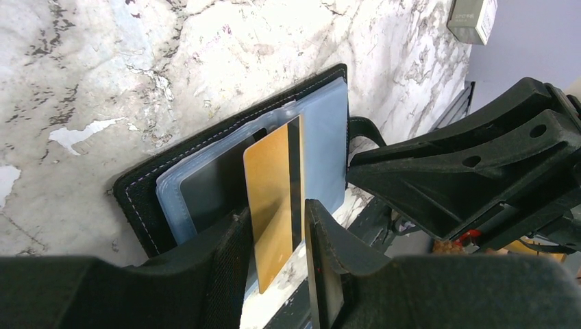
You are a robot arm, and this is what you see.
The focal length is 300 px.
Estimate depth: the surface at (241, 70). Answer: Approximately 13.4 cm.
which is deeper the surface at (414, 203) or the surface at (324, 40) Answer: The surface at (414, 203) is more distant.
Measure the surface at (246, 59) to the surface at (324, 40), straight line. Answer: About 6.4 cm, straight-line.
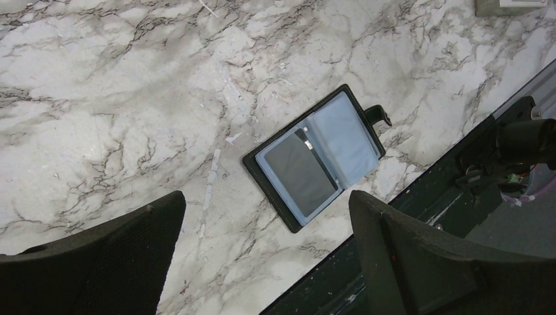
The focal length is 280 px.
Estimate depth: the surface at (218, 112). Answer: Approximately 28.8 cm.
which is deeper the surface at (297, 204) or the surface at (75, 299) Answer: The surface at (297, 204) is more distant.
Measure the surface at (367, 123) to the surface at (297, 204), straight line. Answer: About 13.3 cm, straight-line.
